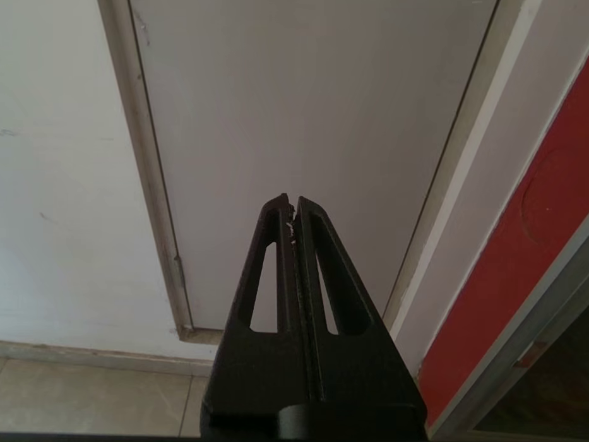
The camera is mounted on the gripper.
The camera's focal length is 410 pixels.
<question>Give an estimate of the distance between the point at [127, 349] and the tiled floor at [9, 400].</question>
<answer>approx 38 cm</answer>
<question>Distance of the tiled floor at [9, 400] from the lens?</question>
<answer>Roughly 115 cm.</answer>
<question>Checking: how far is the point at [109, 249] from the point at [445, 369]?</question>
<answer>approx 82 cm</answer>
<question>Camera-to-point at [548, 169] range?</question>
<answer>The camera is 69 cm from the point at [548, 169].</answer>
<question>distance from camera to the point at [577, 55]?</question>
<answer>I'd estimate 63 cm.</answer>
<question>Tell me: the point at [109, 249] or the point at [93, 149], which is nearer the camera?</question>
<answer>the point at [93, 149]</answer>
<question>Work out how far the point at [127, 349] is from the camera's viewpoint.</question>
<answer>120 cm or so.</answer>
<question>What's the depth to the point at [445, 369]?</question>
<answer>100 cm from the camera.</answer>
